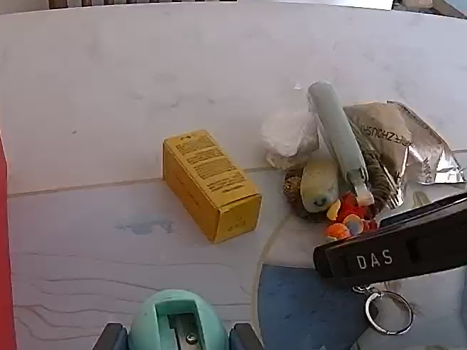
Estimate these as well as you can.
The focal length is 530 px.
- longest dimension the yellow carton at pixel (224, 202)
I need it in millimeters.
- Maybe 75 mm.
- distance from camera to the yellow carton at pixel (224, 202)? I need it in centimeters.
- I'd say 29.8 cm.
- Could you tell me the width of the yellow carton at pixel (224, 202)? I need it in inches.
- Something like 1.6 in.
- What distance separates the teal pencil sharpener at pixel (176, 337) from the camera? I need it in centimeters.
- Roughly 14.5 cm from the viewpoint.
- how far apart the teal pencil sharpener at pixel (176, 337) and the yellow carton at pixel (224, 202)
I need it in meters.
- Somewhere around 0.160 m.
